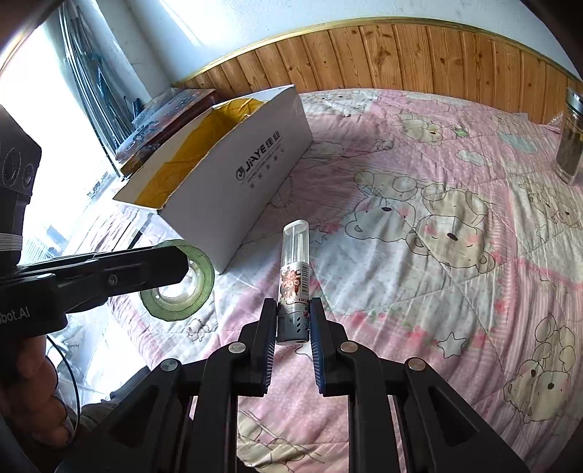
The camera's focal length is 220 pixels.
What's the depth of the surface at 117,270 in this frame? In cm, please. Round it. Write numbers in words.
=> ten centimetres
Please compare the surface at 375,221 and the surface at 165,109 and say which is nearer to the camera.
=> the surface at 375,221
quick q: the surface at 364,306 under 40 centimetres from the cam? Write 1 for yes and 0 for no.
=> 1
